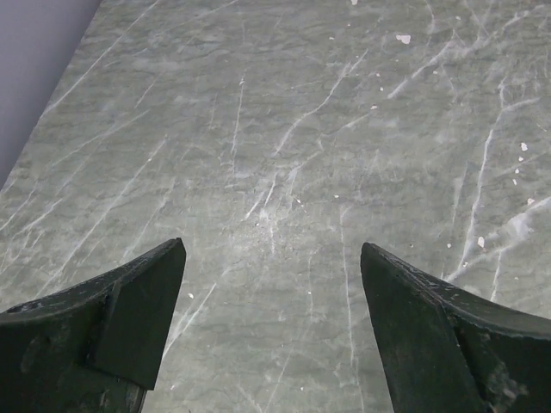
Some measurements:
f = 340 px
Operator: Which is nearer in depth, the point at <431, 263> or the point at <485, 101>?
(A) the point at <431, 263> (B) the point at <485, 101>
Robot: A
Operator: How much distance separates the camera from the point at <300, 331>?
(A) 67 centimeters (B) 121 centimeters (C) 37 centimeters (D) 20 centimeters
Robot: D
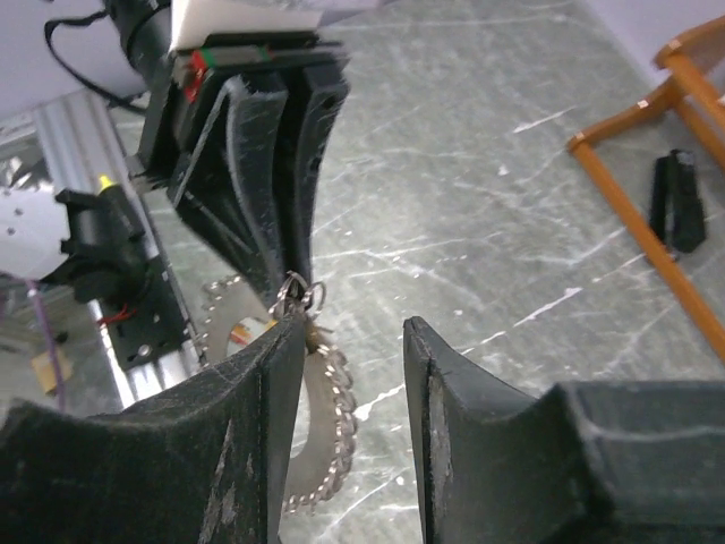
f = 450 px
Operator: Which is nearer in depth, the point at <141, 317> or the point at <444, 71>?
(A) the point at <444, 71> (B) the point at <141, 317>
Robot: B
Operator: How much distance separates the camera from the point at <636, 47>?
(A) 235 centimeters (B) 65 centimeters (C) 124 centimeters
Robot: B
